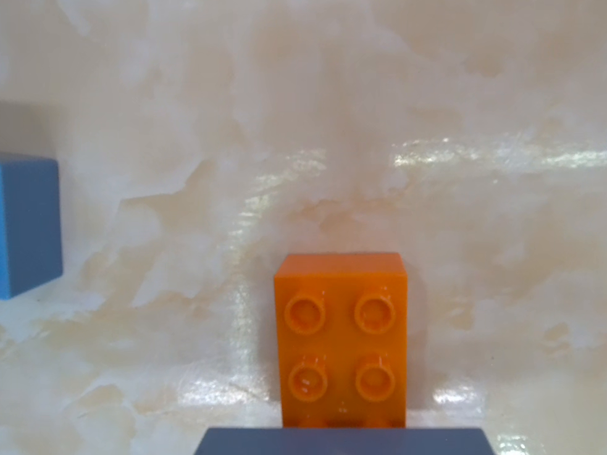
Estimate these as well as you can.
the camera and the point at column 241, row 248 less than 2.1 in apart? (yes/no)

no

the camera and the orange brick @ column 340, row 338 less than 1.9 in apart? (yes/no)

no

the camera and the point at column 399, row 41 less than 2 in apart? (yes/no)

no

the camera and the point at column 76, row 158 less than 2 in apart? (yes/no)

no

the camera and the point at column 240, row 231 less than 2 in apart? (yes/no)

no

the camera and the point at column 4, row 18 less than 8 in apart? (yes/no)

yes

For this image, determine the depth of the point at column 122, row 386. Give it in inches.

around 5.1 in

